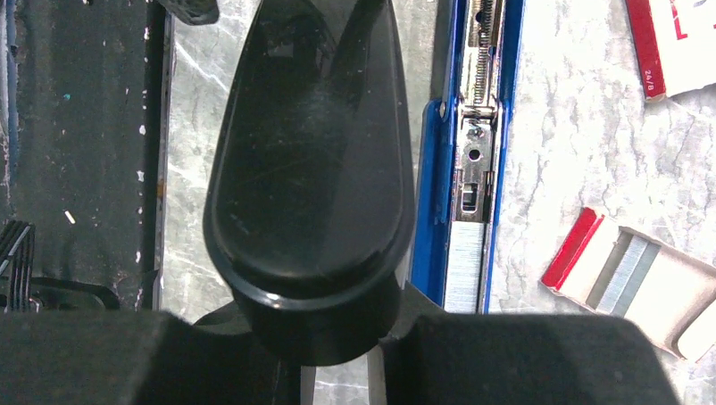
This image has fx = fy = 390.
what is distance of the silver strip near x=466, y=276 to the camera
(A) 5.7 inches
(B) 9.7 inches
(A)
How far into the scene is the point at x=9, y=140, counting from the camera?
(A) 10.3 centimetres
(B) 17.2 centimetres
(B)
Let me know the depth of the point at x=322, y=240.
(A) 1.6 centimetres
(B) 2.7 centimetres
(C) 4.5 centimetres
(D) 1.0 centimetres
(C)
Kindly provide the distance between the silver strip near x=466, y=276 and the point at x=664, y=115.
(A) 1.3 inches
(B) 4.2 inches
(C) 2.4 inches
(B)
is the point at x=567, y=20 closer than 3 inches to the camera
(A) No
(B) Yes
(A)
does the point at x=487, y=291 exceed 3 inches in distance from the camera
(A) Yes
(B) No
(A)
